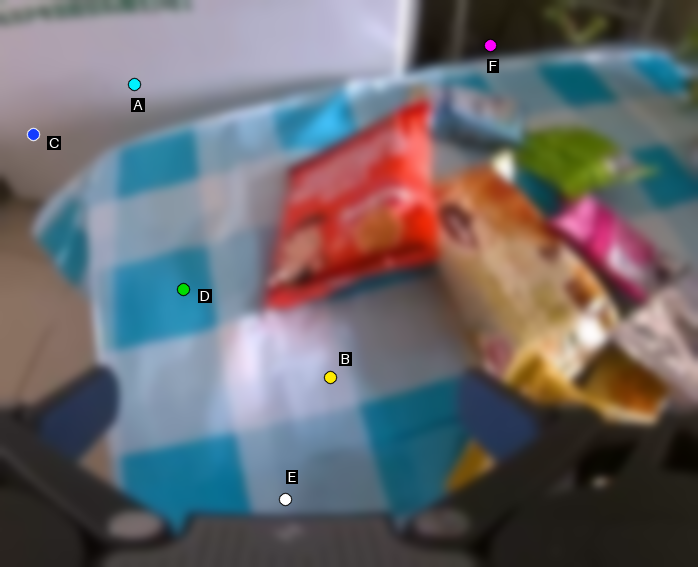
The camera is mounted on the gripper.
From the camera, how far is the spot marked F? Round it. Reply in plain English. I'd estimate 77 centimeters.
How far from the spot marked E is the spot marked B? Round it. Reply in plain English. The distance is about 6 centimeters.
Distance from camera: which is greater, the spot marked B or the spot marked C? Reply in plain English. The spot marked C is further away.
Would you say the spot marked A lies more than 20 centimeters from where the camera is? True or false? true
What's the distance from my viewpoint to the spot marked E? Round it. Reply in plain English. The depth is 21 centimeters.
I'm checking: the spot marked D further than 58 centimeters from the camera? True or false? false
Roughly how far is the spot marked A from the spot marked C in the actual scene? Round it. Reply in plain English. Roughly 19 centimeters in a straight line.
